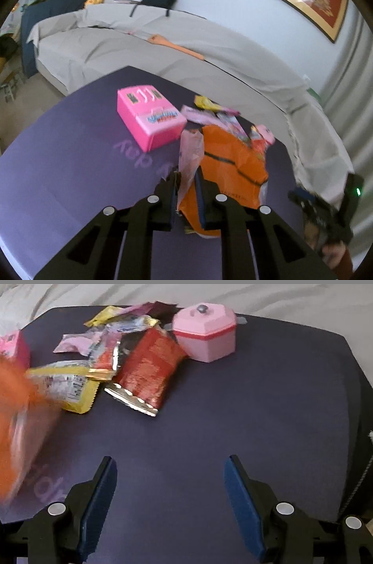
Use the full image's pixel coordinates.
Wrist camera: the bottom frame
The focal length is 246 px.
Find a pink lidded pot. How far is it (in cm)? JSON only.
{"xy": [206, 332], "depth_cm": 21.4}
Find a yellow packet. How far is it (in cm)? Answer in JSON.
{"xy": [68, 381], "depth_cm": 23.8}
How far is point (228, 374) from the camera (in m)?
0.216
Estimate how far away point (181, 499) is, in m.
0.144
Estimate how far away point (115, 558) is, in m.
0.122
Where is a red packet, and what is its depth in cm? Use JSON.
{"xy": [150, 368], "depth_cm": 20.8}
